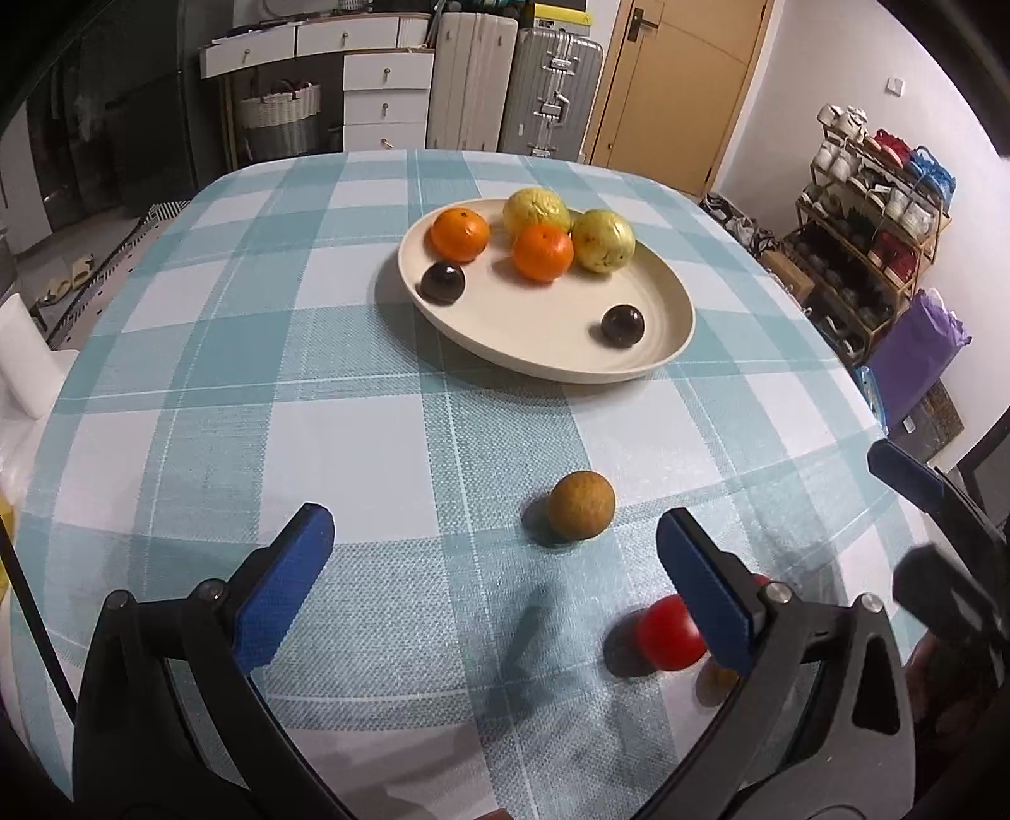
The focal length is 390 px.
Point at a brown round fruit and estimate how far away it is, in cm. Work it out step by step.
Location: (580, 505)
Edge pixels: (547, 505), (615, 505)
Span in pixels = 615 − 547 = 68 px
Real span ≈ 3.1 cm
Distance from the camera = focal length × real span ÷ span in pixels = 390 × 3.1 ÷ 68 = 17.8 cm
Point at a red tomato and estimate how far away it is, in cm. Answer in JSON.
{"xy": [671, 641], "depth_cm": 12.3}
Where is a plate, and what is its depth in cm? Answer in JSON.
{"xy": [541, 331], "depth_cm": 27.0}
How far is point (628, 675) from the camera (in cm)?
13.6
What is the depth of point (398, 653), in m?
0.132
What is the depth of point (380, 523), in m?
0.169
